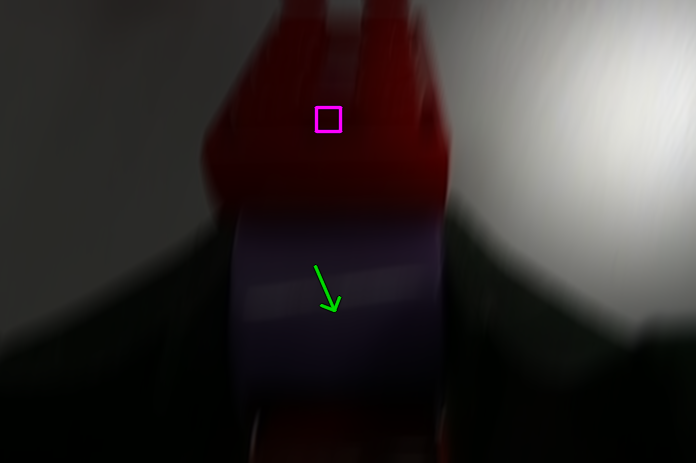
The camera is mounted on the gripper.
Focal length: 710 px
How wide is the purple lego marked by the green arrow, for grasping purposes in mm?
Just about 31 mm.
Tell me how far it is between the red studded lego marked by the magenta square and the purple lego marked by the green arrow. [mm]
Somewhere around 29 mm.
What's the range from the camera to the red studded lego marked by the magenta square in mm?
The camera is 110 mm from the red studded lego marked by the magenta square.
